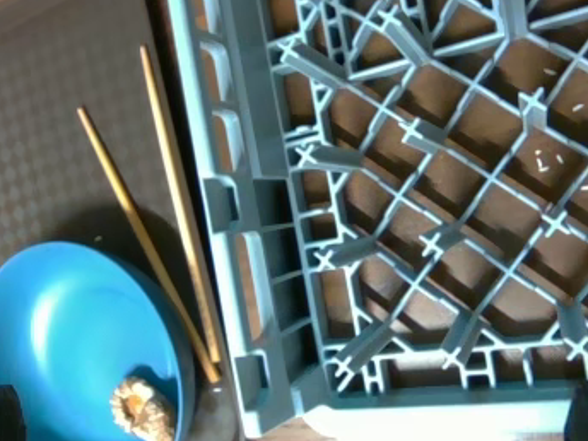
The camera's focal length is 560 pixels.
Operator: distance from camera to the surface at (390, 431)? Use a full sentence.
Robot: The distance from the camera to the surface at (390, 431) is 33.2 centimeters.
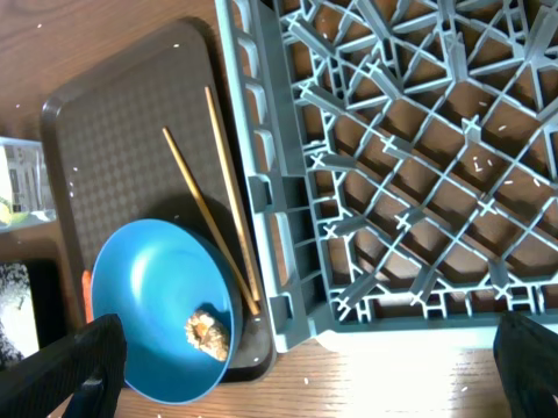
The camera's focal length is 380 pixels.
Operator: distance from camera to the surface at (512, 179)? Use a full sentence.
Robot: The distance from the camera to the surface at (512, 179) is 28.8 centimeters.
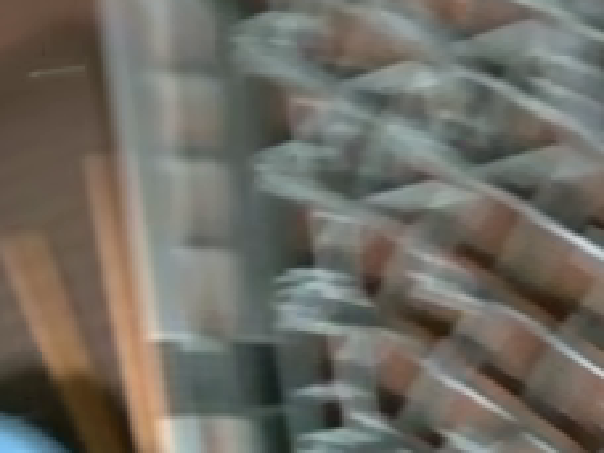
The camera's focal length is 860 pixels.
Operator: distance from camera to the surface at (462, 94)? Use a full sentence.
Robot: The distance from the camera to the surface at (462, 94) is 37.7 centimeters.
